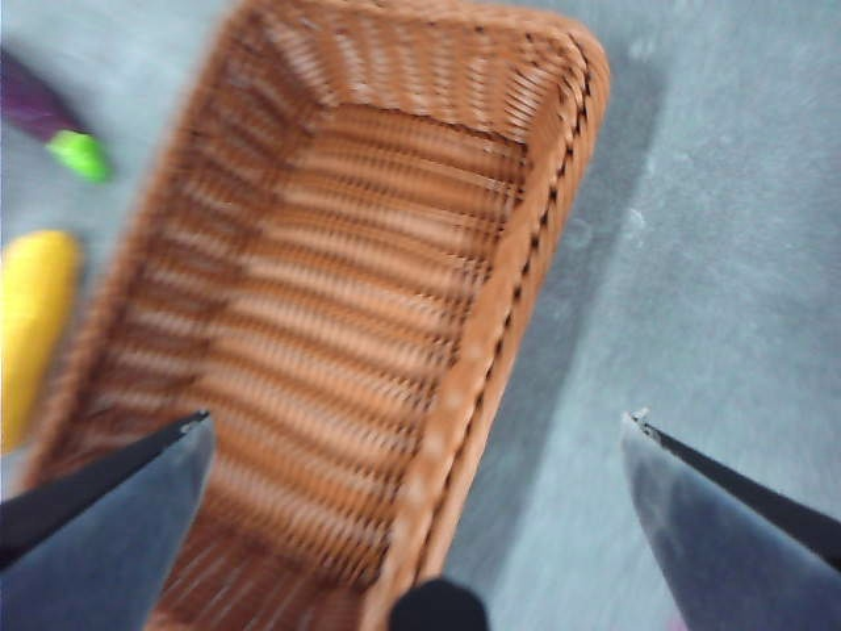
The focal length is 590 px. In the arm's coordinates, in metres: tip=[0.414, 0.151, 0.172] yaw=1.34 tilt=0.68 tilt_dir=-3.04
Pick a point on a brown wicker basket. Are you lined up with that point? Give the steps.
Brown wicker basket: pixel (334, 259)
Spot straight below the gripper: (489, 446)
Gap right in the image ≈ -0.087 m
Gap up in the image ≈ 0.097 m
Image right, in the arm's axes = (cos(yaw), sin(yaw)) = (cos(1.34), sin(1.34)) = (0.229, 0.973)
Image up, in the arm's axes = (-sin(yaw), cos(yaw)) = (-0.973, 0.229)
Move = gap right × image right + gap up × image up = -0.087 × (0.229, 0.973) + 0.097 × (-0.973, 0.229) = (-0.114, -0.062) m
New position = tip + move = (0.414, 0.151) + (-0.114, -0.062) = (0.300, 0.089) m
Length of the move = √((-0.114)² + (-0.062)²) = 0.130 m
Lined up (within 0.02 m)? 0.130 ≥ 0.02, so no
